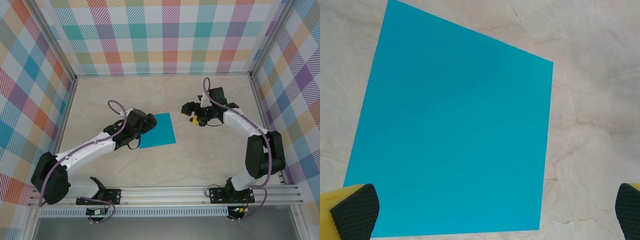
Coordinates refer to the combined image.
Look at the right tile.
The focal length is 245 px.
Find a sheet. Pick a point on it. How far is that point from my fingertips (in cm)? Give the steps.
Where the fingertips would meet: pixel (496, 197), depth ≈ 9.3 cm
Sheet: pixel (454, 122), depth ≈ 23.1 cm
Ahead = object depth − fingertip depth = 23.1 − 9.3 = 13.8 cm
Right of the fingertips ≈ -3.8 cm
Down from the fingertips ≈ -1.8 cm
Straight-line distance = √(ahead² + right² + down²) = √(13.8² + (-3.8)² + (-1.8)²) = 14.4 cm
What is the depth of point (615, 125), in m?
0.358
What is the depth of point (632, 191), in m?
0.082
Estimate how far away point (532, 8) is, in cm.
29.9
